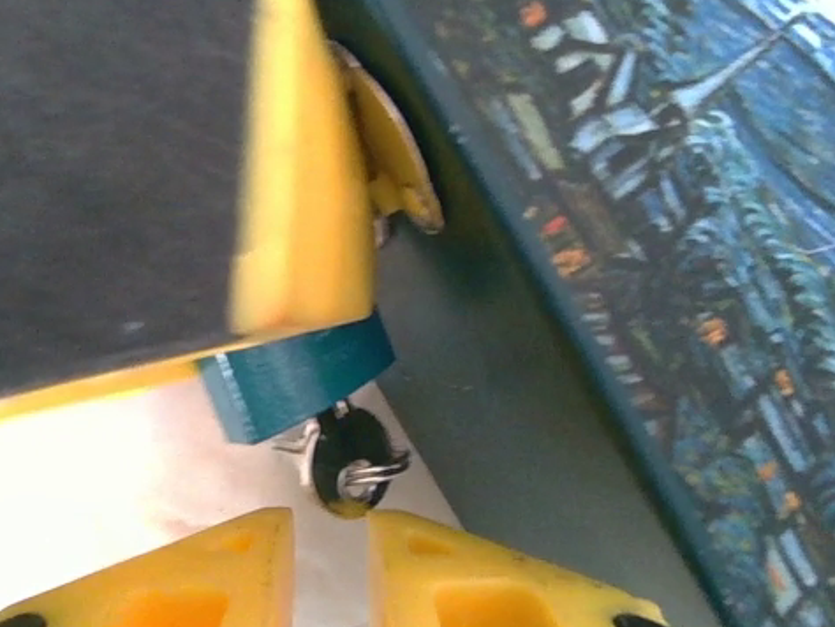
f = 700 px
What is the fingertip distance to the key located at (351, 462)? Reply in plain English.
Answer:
1.1 cm in a straight line.
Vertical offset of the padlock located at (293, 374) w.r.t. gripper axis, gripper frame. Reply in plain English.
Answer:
Should be 3.2 cm up.
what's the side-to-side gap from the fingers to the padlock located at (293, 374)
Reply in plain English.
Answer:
Just about 0.4 cm to the left.
